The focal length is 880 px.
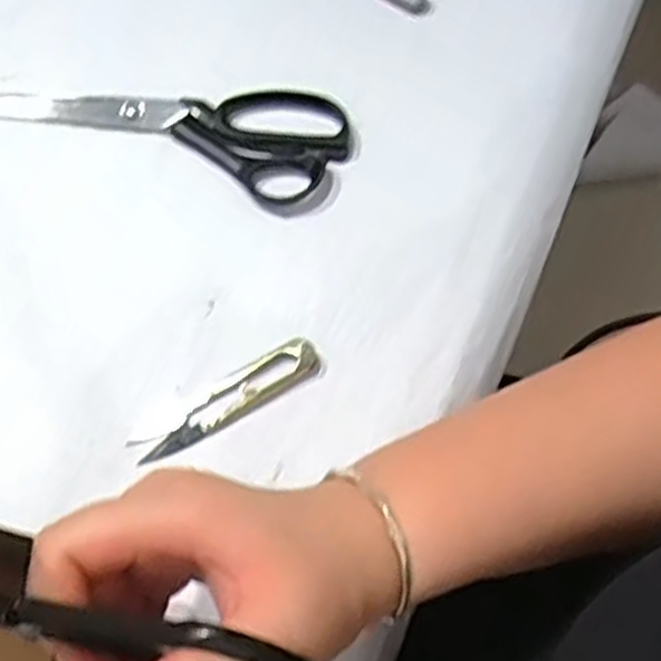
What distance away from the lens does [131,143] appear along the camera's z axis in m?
0.498

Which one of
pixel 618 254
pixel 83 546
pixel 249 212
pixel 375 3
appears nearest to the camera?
pixel 83 546

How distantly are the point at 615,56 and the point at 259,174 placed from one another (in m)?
0.235

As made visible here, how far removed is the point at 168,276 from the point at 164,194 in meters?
0.048

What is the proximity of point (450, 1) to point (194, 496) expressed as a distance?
375mm

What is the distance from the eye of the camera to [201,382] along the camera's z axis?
1.487 ft

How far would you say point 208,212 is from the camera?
479 mm

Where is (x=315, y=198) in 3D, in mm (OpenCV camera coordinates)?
(-9, -73, 491)

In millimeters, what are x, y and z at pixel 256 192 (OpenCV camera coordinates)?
(-41, -76, 487)

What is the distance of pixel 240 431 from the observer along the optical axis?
0.440 meters

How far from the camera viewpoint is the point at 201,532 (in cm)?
29.0

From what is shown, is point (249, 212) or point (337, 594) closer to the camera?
point (337, 594)

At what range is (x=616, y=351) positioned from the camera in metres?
0.398

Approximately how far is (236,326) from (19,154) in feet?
0.543

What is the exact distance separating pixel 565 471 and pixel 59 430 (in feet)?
0.803

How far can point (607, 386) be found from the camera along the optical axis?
38.6 cm

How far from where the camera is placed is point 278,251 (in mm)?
475

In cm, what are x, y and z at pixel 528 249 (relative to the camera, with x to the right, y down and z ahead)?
(10.8, -4.4, 49.2)

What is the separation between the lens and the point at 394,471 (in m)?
0.354

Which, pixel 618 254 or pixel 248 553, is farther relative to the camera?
pixel 618 254

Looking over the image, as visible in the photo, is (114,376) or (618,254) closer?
(114,376)

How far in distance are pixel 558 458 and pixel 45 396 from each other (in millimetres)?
251

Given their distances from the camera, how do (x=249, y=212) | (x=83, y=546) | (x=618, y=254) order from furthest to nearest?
(x=618, y=254)
(x=249, y=212)
(x=83, y=546)
